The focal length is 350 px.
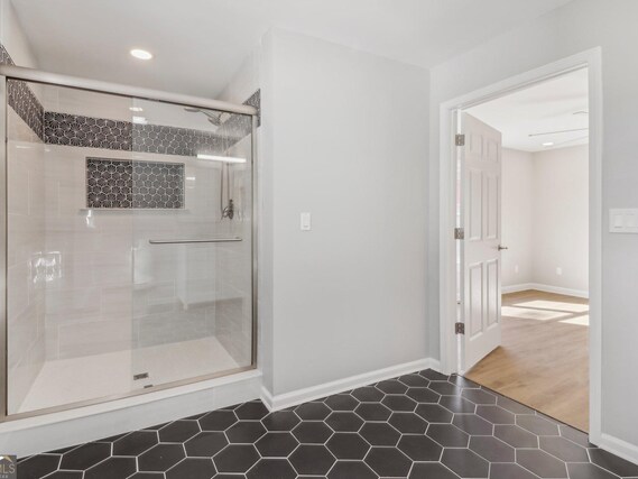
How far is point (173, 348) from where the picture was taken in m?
2.54

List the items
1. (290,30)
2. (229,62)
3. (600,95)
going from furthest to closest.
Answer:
(229,62), (290,30), (600,95)

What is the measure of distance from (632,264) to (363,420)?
1637 mm

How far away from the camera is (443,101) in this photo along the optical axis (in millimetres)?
2774

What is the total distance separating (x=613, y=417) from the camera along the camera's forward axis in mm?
1879

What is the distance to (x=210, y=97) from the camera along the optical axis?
3.38 m

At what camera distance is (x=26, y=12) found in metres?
2.00

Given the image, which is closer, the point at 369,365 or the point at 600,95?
the point at 600,95

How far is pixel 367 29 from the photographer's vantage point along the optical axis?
229 centimetres

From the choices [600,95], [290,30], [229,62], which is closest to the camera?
[600,95]

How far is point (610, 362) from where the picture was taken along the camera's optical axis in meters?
1.89

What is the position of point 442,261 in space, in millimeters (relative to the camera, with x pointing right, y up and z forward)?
(964, -176, 2807)

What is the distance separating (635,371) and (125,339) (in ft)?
11.1

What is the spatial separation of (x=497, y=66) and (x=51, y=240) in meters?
3.55

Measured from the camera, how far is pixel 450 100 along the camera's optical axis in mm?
2710

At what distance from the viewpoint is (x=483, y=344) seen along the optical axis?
10.3 ft

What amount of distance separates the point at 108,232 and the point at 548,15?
11.5ft

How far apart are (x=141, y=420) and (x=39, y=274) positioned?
1452 millimetres

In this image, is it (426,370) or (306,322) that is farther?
(426,370)

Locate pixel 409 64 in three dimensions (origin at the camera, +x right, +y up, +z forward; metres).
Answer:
(0.70, 1.36, 2.78)

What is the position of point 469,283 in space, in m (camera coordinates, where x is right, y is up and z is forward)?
(1.21, -0.35, 2.90)

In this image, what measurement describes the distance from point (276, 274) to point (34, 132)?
1.97 m

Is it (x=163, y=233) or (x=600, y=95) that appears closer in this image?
(x=600, y=95)
